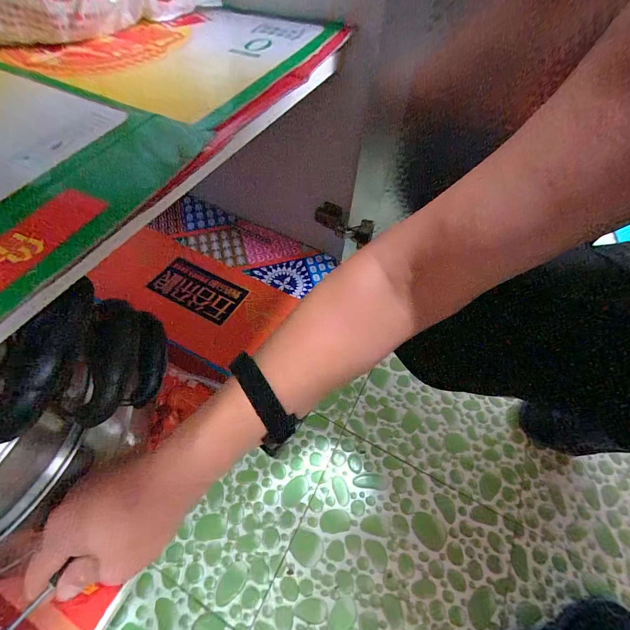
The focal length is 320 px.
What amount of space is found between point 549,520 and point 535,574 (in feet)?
0.268

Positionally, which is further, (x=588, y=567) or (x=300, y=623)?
(x=588, y=567)

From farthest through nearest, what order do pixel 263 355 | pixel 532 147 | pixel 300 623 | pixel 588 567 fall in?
pixel 588 567
pixel 300 623
pixel 263 355
pixel 532 147

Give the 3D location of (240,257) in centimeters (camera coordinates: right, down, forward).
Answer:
(-13.8, -10.6, 58.6)

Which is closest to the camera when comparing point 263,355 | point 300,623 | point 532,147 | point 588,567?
point 532,147

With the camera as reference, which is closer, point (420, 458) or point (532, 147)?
point (532, 147)

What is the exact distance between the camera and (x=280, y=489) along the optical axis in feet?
1.634

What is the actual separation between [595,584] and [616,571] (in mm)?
41

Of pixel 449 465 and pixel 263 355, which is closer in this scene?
pixel 263 355

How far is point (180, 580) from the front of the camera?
0.433m

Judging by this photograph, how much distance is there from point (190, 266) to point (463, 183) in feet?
1.525

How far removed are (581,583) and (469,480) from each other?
0.593ft

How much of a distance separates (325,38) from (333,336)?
280 millimetres

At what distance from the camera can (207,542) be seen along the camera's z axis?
0.457m

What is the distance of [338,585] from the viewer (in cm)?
43.9

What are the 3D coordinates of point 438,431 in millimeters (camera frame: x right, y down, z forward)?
(219, 205, 559)

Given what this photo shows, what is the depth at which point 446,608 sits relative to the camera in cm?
43.0

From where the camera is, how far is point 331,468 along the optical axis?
0.518 m

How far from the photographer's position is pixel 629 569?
46.2 centimetres

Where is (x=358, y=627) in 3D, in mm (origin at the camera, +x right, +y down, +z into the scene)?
(57, 411, 417)

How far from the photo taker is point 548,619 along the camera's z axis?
1.393ft

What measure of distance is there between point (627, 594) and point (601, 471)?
0.163m

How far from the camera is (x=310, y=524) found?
476 mm
